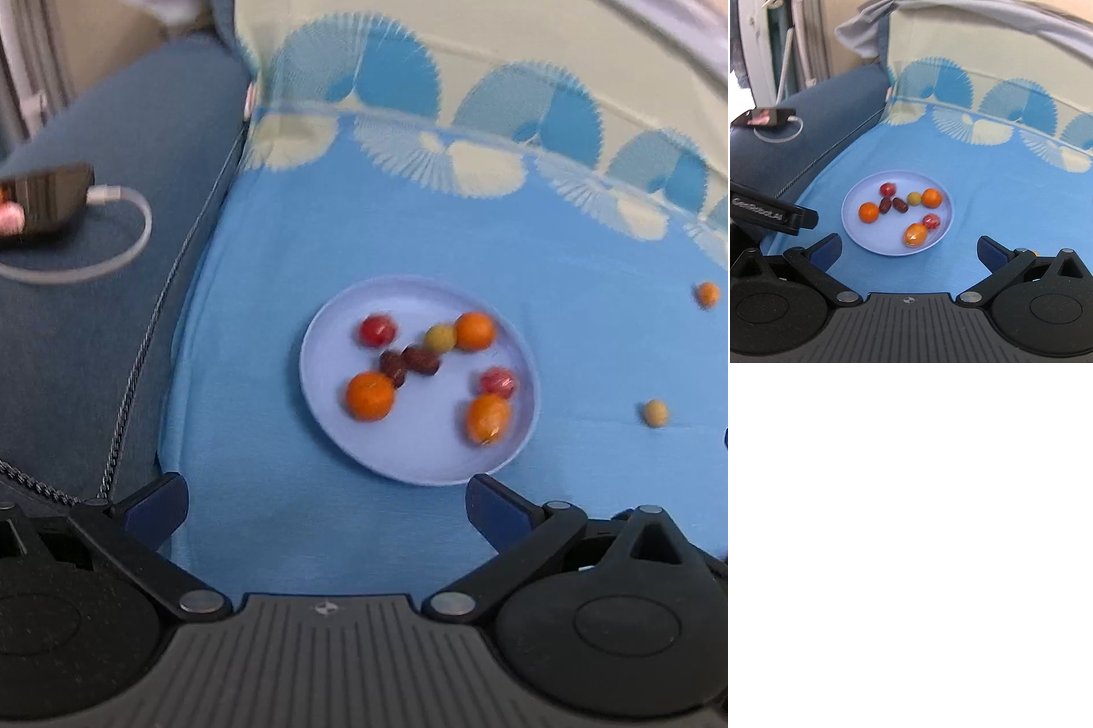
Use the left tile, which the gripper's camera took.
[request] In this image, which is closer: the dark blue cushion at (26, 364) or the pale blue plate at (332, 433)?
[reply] The dark blue cushion
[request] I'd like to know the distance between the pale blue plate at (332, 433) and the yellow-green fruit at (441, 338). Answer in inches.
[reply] 5.2 in
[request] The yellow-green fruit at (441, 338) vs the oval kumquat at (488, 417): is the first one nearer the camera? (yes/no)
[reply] No
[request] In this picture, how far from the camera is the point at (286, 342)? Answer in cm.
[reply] 36.1 cm
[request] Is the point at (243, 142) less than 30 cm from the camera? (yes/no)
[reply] No
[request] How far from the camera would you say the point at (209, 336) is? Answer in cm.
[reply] 34.4 cm
